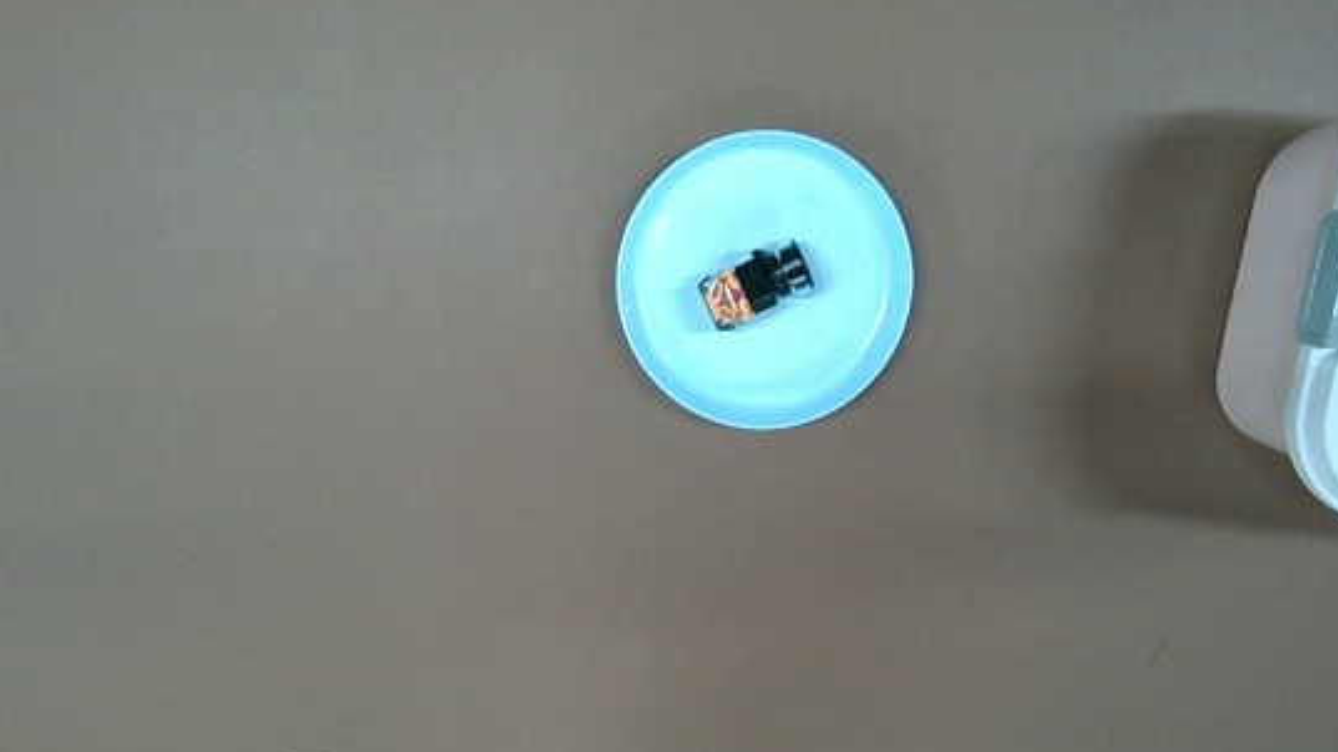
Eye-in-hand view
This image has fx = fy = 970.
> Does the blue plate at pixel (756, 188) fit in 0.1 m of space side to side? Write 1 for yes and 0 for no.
0
